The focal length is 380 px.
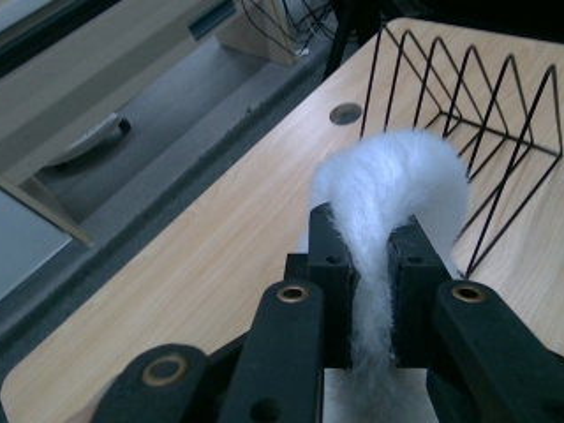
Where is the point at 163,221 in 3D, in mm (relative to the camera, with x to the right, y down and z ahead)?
(-426, 35, 1432)

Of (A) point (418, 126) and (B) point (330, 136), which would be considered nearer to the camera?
(A) point (418, 126)

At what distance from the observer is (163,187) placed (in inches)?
60.58

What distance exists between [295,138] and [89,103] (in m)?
1.011

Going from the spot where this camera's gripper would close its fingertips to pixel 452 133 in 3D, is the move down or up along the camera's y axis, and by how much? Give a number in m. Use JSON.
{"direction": "up", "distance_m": 0.109}

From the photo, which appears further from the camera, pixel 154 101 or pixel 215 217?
pixel 154 101

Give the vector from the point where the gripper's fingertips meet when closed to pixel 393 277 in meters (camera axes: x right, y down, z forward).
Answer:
(0.004, 0.007, -0.029)

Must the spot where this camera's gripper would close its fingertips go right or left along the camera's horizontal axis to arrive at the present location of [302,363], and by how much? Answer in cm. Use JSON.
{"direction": "left", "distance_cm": 1.8}

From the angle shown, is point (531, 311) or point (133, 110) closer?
point (531, 311)

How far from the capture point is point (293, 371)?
53 millimetres

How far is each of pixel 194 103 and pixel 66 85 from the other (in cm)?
64.5

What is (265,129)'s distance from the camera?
5.087 feet

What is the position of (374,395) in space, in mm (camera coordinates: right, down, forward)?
(21, 42, 85)

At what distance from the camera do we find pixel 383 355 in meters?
0.084

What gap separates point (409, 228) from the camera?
9.4cm

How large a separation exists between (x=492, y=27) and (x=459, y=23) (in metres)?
0.141

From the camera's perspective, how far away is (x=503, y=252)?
361 millimetres

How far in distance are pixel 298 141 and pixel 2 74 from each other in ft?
2.261

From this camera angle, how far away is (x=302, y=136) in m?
0.562

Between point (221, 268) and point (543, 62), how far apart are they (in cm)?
51.1

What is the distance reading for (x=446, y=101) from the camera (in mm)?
508

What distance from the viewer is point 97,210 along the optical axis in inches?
62.47

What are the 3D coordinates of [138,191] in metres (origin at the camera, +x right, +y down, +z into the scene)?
(-0.563, -0.081, 1.575)

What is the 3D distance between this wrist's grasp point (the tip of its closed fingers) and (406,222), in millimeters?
18

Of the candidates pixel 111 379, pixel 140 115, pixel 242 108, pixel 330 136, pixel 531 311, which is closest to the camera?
pixel 531 311

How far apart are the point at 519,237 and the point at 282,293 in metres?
0.379

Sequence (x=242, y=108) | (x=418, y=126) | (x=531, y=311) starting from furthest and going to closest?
(x=242, y=108), (x=418, y=126), (x=531, y=311)
